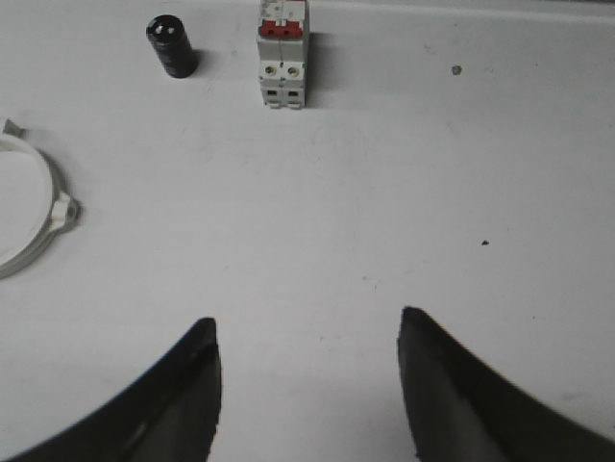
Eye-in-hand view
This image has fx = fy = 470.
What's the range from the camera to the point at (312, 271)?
364 millimetres
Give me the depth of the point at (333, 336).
348 millimetres
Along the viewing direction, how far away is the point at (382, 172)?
390 millimetres
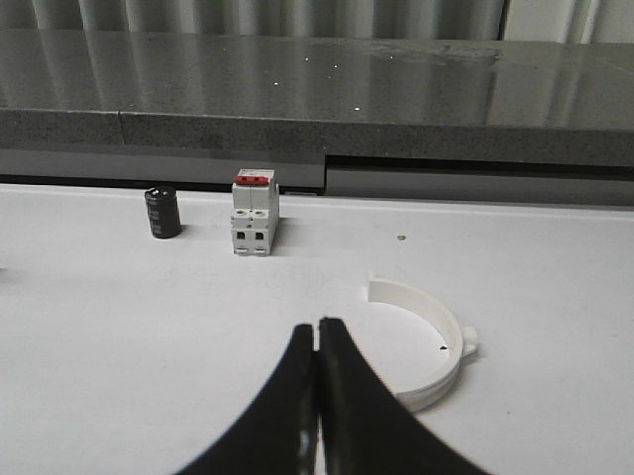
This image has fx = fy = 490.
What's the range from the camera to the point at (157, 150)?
567 millimetres
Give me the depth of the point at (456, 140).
525 millimetres
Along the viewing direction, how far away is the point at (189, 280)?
436 millimetres
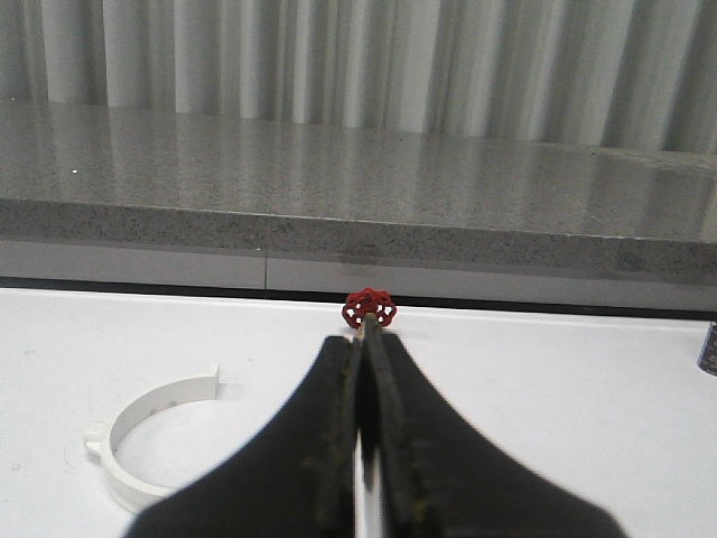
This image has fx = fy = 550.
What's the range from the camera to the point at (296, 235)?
566 millimetres
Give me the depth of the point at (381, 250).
577 millimetres
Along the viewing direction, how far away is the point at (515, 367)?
506 millimetres
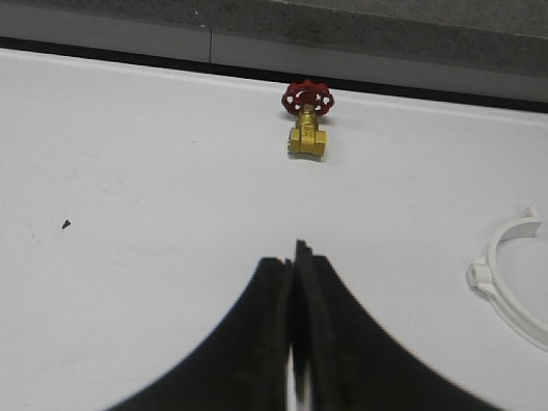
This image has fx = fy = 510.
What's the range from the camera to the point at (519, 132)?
553 millimetres
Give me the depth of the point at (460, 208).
464 millimetres
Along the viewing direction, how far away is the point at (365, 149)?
505 millimetres
